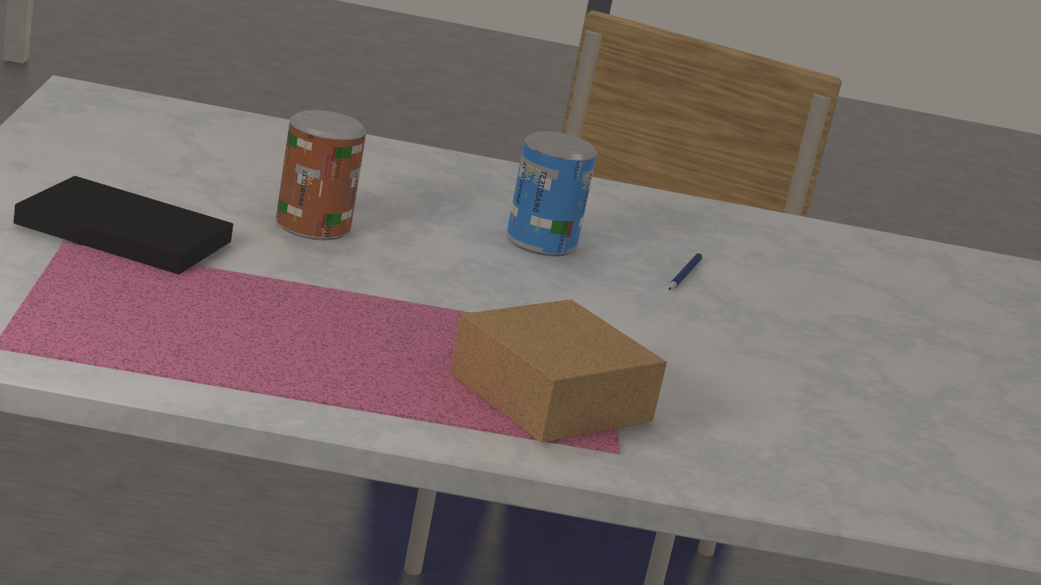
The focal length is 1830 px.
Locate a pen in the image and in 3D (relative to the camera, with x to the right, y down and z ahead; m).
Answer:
(685, 271), at (0.167, -0.021, 1.853)

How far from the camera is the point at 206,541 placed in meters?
2.856

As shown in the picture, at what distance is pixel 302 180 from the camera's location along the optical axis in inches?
68.62

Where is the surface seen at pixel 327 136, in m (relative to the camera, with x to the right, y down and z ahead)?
(-0.182, -0.147, 1.724)

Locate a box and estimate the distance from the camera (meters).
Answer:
(124, 224), 1.656 meters

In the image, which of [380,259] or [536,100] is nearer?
[380,259]

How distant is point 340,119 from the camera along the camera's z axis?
5.808ft

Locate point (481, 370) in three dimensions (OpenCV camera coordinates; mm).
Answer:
(-32, 64, 1504)

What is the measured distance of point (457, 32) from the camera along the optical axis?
603.5cm

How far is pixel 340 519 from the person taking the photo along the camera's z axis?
2.993 metres

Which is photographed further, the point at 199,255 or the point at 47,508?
the point at 47,508

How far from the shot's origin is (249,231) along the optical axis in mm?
1757

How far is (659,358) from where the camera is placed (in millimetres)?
1507

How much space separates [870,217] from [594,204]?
3.122 metres

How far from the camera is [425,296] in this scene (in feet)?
5.544

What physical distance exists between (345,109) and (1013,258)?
3142 millimetres

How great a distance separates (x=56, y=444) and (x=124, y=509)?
0.754ft

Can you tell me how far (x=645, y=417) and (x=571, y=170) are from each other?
0.370 meters

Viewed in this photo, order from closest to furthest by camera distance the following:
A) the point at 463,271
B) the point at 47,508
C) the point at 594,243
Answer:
the point at 463,271
the point at 594,243
the point at 47,508
